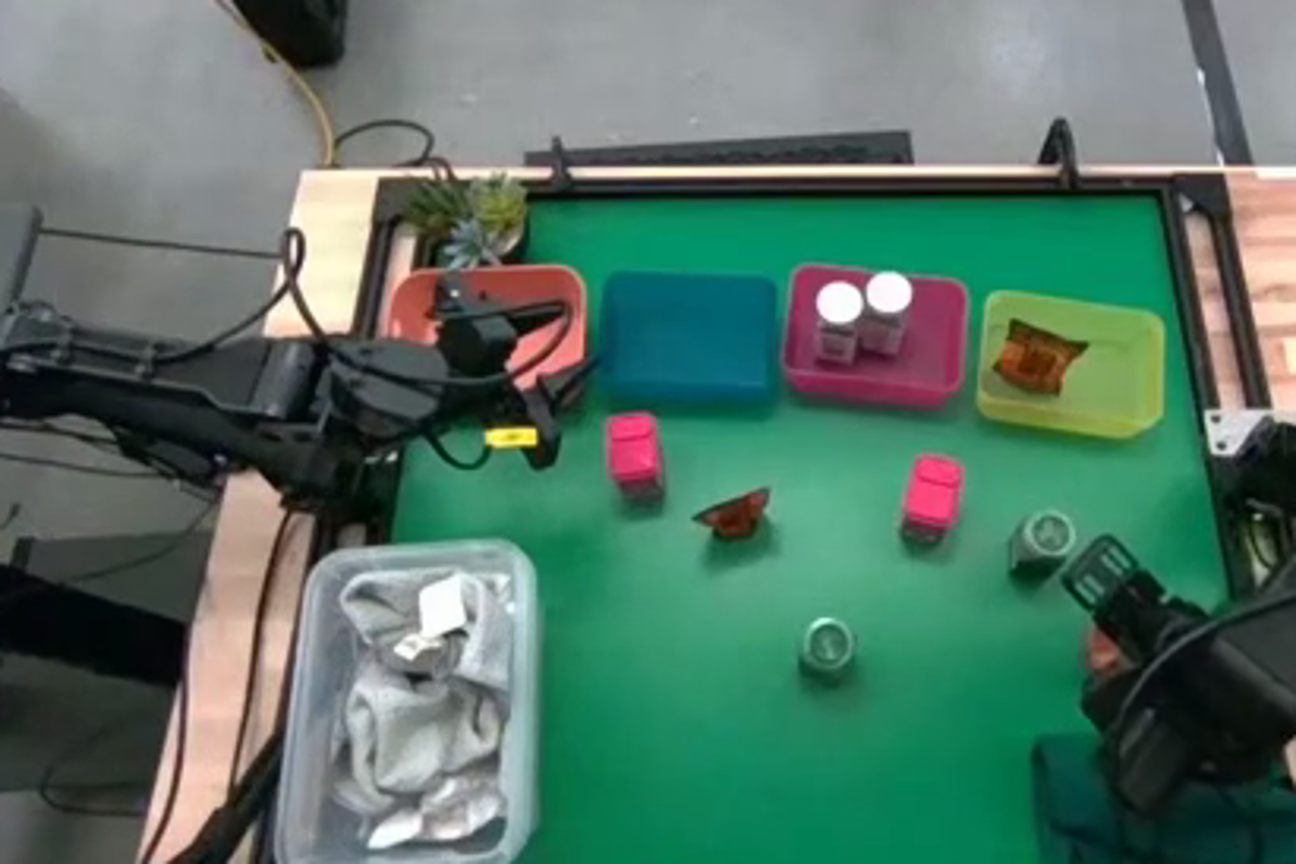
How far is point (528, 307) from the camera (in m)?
0.861
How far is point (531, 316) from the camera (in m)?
0.863
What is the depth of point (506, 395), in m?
0.818
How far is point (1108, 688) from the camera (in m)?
0.738
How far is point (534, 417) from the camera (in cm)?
78.9
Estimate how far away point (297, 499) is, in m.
0.911
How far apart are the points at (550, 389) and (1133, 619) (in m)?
0.493
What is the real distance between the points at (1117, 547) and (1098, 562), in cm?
1.9
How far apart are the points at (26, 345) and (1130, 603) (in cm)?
83.9
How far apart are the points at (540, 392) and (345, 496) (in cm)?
25.1
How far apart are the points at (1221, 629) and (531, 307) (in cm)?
58.1
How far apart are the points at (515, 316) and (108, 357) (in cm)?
29.3
